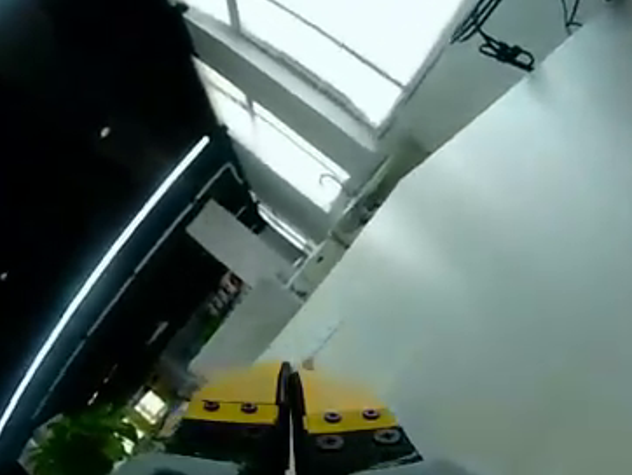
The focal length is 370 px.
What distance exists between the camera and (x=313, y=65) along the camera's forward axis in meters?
1.937

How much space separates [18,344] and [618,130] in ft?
15.585

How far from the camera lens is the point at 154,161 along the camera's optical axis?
3584mm

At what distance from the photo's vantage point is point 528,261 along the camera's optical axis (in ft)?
0.699

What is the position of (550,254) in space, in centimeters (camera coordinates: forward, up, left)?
(19.4, -1.4, -14.3)

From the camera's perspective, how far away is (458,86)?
1.337 meters

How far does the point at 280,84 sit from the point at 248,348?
167.6 cm

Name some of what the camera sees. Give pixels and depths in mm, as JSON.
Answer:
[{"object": "white table", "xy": [601, 283], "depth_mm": 138}]

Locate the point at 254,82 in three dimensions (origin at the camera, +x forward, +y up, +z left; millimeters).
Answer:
(2453, 1094, 443)

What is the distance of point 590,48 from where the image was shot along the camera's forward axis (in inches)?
11.42

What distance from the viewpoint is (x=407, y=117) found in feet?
5.702

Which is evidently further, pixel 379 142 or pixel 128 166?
pixel 128 166

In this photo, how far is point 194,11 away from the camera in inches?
87.09

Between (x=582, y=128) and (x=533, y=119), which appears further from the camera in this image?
(x=533, y=119)

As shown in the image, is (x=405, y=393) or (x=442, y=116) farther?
(x=442, y=116)

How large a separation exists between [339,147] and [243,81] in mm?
899

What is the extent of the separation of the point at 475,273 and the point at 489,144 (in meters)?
0.277

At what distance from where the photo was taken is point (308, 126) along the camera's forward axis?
8.101 ft
